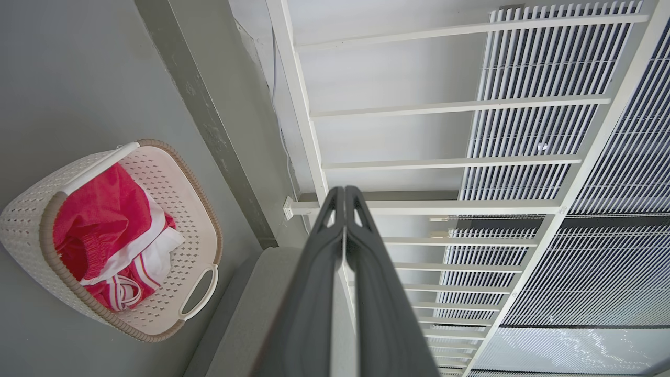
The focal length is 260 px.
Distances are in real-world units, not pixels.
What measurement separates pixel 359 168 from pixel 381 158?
0.969ft

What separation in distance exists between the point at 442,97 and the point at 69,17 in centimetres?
96.5

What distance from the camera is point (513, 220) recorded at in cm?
101.6

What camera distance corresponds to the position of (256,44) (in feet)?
2.753

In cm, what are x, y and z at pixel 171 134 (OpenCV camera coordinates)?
(-37.0, -10.4, 57.0)

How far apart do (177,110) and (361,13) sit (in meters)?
0.592

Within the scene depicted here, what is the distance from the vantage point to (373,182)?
1.178 meters

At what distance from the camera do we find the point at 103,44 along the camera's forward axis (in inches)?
16.68

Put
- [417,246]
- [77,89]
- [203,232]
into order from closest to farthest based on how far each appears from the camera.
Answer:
[77,89] → [203,232] → [417,246]

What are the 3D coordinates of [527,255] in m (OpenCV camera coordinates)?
(0.749, 0.296, 0.972)

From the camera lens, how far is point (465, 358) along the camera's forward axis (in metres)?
1.420

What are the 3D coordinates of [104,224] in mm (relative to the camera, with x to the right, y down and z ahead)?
(-328, 64, 350)

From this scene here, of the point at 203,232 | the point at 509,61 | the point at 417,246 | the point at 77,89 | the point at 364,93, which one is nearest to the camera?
the point at 77,89

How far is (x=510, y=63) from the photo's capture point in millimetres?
683

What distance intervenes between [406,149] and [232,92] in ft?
2.298

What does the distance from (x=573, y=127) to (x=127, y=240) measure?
1.131m

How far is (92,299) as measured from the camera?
28.1 cm

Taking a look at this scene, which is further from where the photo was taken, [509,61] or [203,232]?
[509,61]

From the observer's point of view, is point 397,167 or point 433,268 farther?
point 433,268

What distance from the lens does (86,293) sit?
27.5cm

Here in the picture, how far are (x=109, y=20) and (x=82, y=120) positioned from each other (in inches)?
7.66

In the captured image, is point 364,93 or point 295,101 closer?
point 295,101

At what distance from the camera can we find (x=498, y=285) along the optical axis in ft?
3.833
